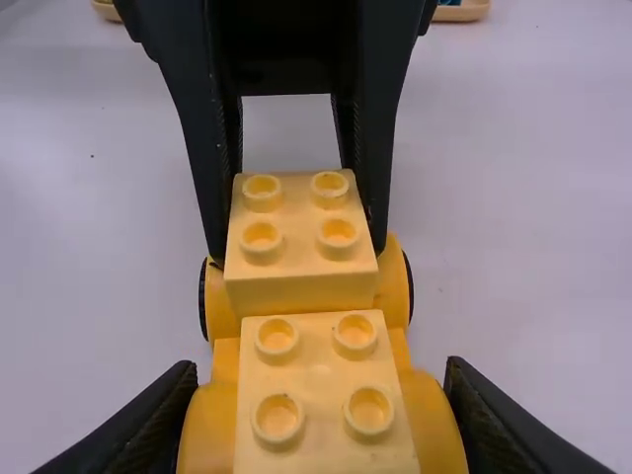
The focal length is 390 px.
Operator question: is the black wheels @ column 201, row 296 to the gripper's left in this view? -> yes
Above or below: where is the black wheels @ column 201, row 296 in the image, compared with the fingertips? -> above
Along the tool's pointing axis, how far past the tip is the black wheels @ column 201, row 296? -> 2.0 cm
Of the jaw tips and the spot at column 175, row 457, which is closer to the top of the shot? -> the jaw tips
